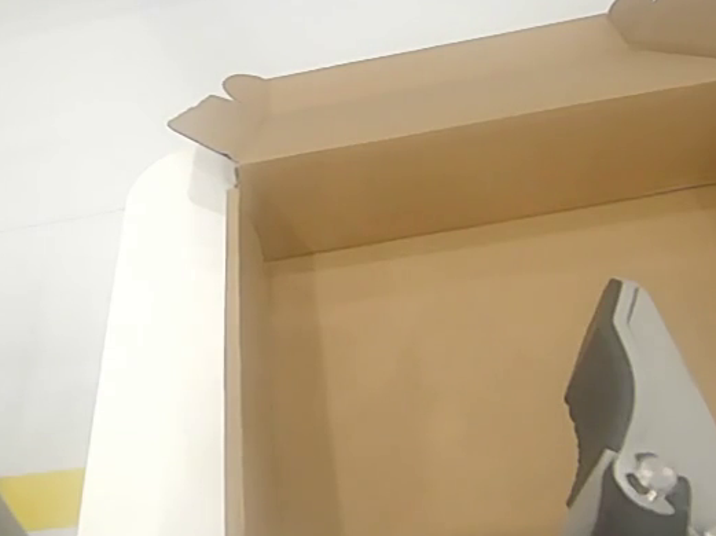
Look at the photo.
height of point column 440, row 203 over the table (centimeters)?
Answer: 2.0 centimetres
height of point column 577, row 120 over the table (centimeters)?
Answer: 5.5 centimetres
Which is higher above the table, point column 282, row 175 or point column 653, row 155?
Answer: point column 282, row 175
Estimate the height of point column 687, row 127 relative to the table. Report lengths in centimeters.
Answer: 4.1 centimetres
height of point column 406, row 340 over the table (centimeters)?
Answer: 0.0 centimetres
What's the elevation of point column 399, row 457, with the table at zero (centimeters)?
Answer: 0.0 centimetres
